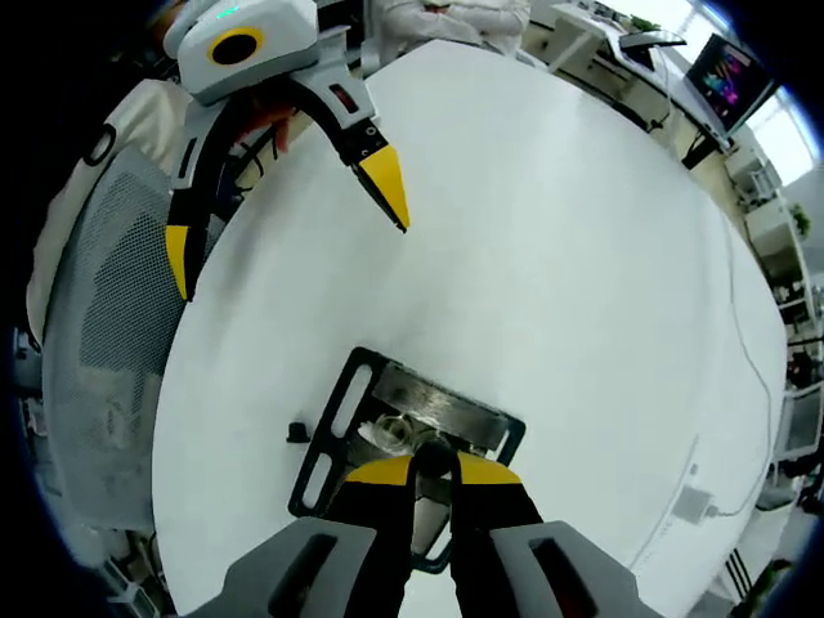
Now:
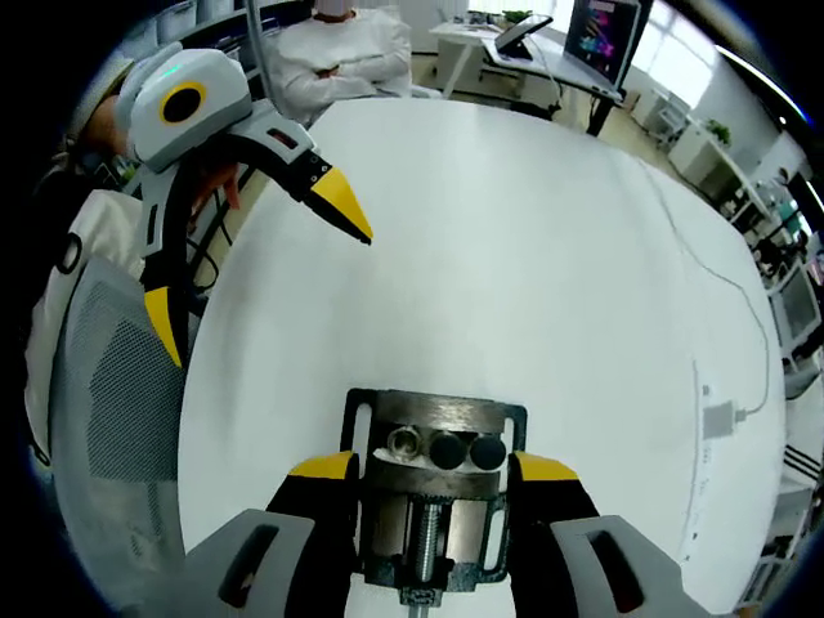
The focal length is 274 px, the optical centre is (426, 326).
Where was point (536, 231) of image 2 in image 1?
[601, 246]
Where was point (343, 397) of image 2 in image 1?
[346, 353]
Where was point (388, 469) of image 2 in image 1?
[368, 449]
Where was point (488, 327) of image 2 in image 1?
[519, 330]
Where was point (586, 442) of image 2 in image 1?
[565, 478]
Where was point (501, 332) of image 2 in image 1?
[530, 340]
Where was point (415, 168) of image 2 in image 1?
[498, 133]
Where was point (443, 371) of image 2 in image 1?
[458, 360]
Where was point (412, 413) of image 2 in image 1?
[410, 403]
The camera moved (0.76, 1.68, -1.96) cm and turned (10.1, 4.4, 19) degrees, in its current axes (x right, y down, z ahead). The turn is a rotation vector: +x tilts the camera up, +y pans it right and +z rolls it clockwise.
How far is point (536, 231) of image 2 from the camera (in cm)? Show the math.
Match in image 1: (601, 246)
Lens distortion: too large to triangulate
Estimated depth ≈ 26.6 cm
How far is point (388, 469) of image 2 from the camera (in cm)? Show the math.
Match in image 1: (368, 449)
Lens distortion: too large to triangulate
Estimated depth ≈ 14.3 cm
